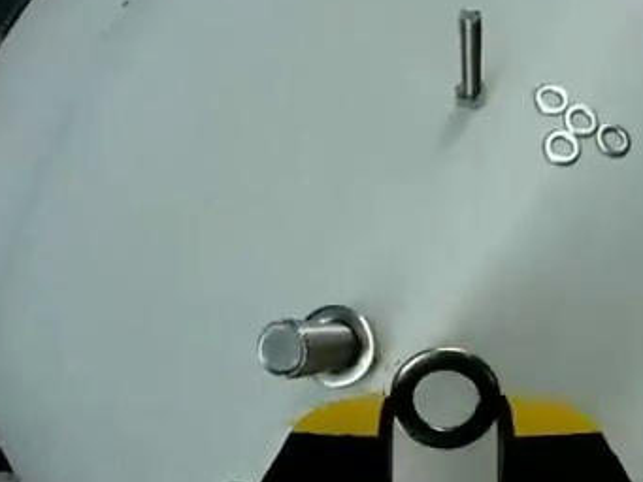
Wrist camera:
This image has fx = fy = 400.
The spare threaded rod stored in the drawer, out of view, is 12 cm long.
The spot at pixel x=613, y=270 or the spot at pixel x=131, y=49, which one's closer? the spot at pixel x=613, y=270
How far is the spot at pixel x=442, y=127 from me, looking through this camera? approximately 19.1 centimeters
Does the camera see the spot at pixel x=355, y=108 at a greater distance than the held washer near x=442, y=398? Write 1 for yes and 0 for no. 1
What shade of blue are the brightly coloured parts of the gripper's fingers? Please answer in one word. Yellow
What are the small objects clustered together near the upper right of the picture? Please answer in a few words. Small metal rings
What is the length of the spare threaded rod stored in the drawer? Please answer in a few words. 12 cm
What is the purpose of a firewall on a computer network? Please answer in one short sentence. A firewall monitors network traffic and blocks connections that are not permitted.
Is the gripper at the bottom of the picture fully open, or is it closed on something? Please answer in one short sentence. The gripper is closed on a ring-shaped object.
